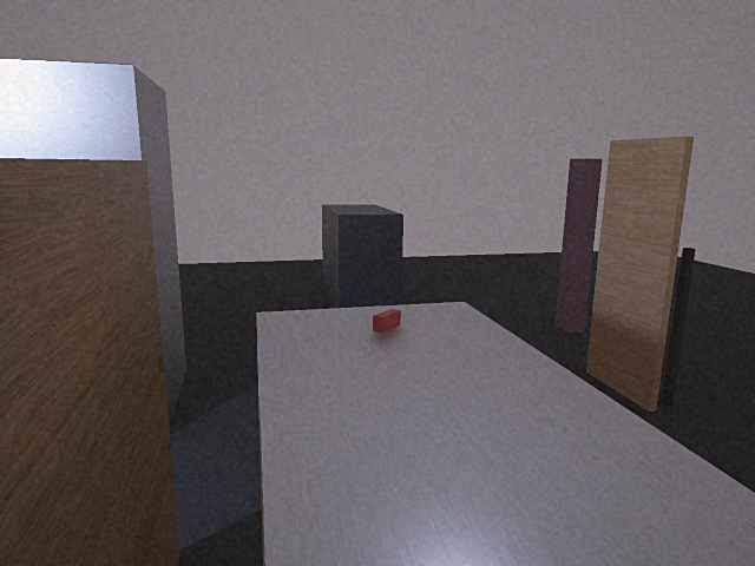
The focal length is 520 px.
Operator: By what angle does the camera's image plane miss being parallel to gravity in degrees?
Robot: 13°
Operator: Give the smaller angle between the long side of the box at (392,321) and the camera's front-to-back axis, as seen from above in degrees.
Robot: 36°
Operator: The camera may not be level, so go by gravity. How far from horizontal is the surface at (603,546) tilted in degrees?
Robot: 0°
